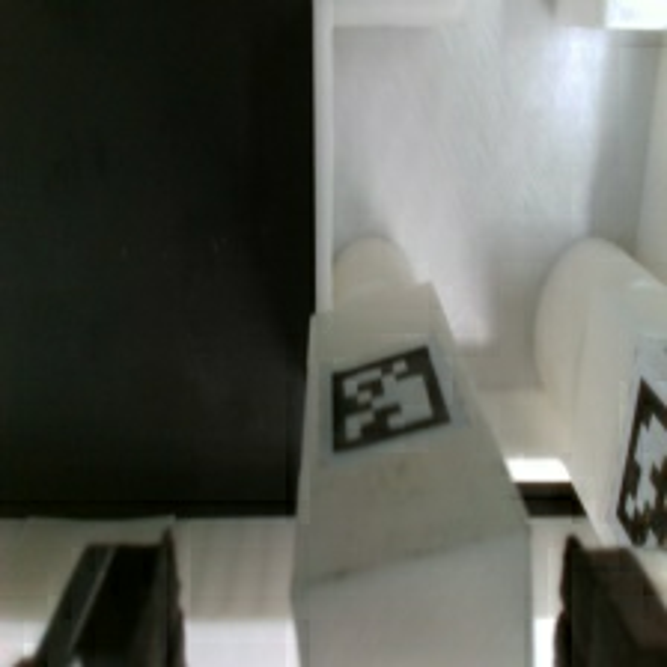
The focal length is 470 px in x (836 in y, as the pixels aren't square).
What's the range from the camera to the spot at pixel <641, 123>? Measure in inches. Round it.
6 inches

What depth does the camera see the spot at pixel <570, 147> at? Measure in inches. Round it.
6 inches

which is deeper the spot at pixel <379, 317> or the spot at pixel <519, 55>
The spot at pixel <519, 55>

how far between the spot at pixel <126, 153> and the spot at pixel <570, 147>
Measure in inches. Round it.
5 inches

